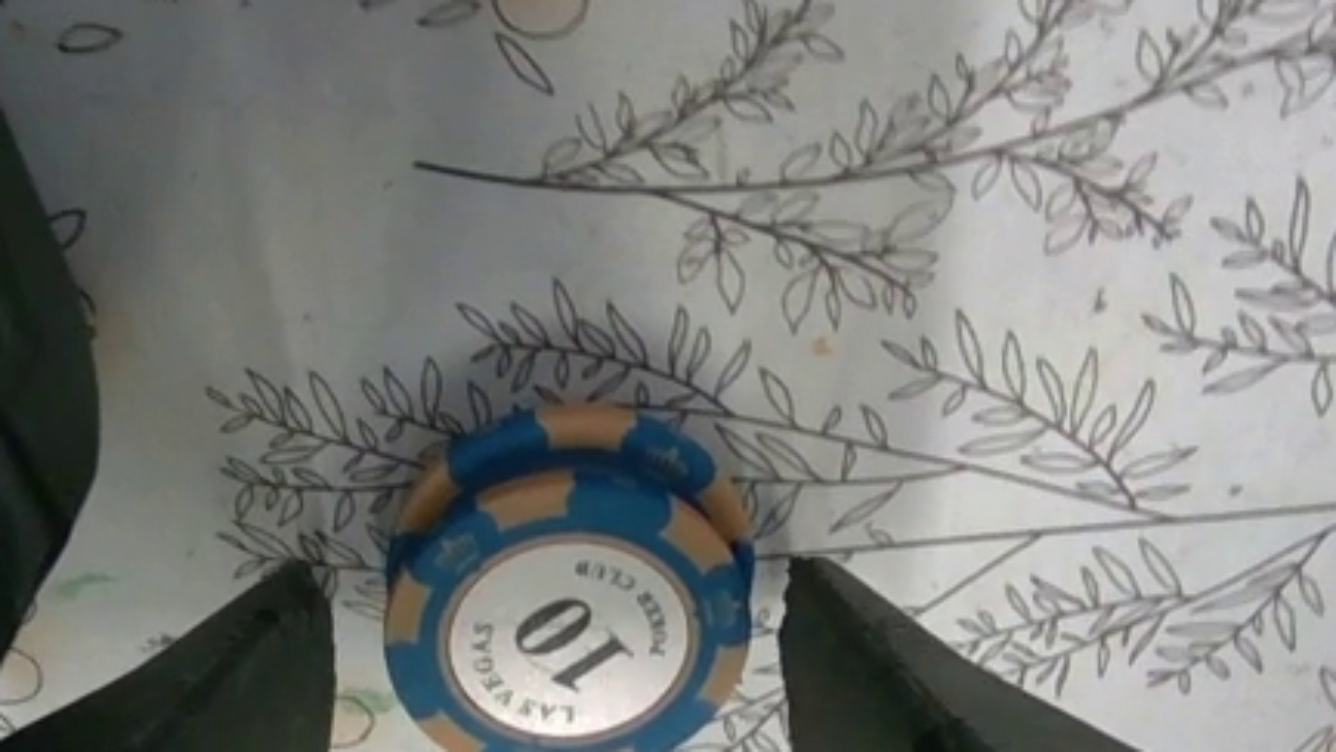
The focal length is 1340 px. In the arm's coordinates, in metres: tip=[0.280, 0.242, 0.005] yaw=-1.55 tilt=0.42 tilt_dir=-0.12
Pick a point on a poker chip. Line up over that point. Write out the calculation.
Poker chip: at (573, 583)
Spot straight below the gripper: (555, 591)
Error right in the picture ≈ 0.002 m
Error up in the picture ≈ 0.007 m
Picture right, in the arm's axes = (cos(yaw), sin(yaw)) = (cos(-1.55), sin(-1.55)) = (0.021, -1.000)
Picture up, in the arm's axes = (-sin(yaw), cos(yaw)) = (1.000, 0.021)
Move = error right · picture right + error up · picture up = 0.002 · (0.021, -1.000) + 0.007 · (1.000, 0.021) = (0.007, -0.002) m
Goal = tip + move = (0.280, 0.242) + (0.007, -0.002) = (0.287, 0.240) m
Length of the move = √(0.007² + (-0.002)²) = 0.007 m
Lined up before the move (within 0.02 m)? 0.007 < 0.02, so yes
